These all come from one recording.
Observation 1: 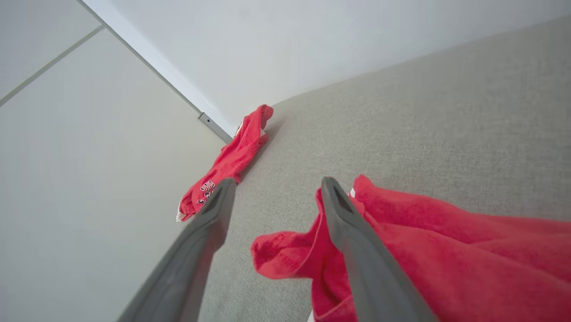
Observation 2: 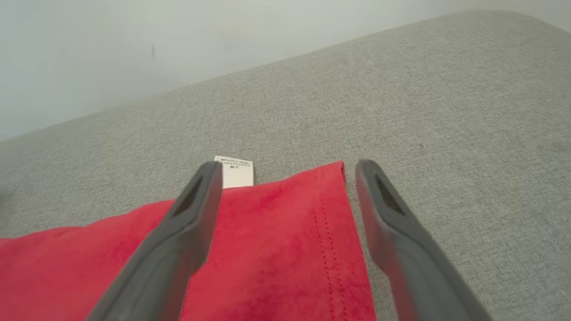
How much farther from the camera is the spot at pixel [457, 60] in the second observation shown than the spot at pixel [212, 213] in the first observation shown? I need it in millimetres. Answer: 182 mm
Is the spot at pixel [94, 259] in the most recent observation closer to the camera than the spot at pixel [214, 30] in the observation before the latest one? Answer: Yes
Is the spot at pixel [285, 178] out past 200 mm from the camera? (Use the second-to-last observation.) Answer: Yes
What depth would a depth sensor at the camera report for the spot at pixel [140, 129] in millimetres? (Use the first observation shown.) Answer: 892 mm
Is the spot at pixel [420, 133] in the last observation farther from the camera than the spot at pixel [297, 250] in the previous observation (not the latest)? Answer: Yes
